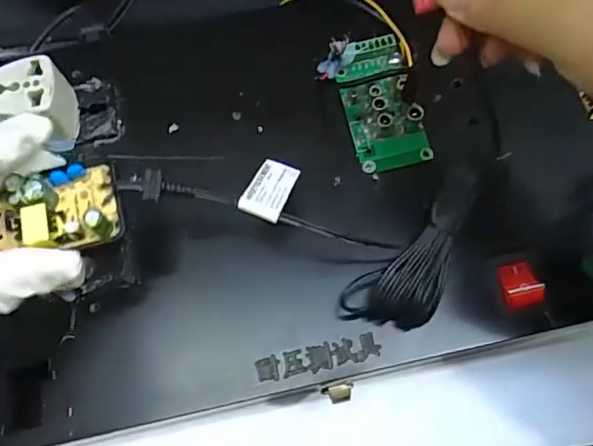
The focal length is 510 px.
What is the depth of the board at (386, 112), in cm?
28.6
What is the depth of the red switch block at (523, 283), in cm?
25.3
